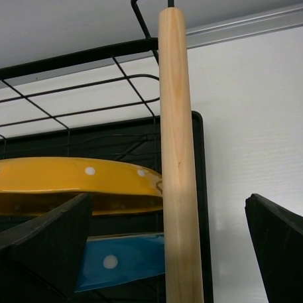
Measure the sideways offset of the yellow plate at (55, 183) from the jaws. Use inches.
2.7 inches left

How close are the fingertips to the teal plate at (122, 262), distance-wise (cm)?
5.1 centimetres

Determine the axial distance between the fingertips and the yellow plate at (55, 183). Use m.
0.013 metres

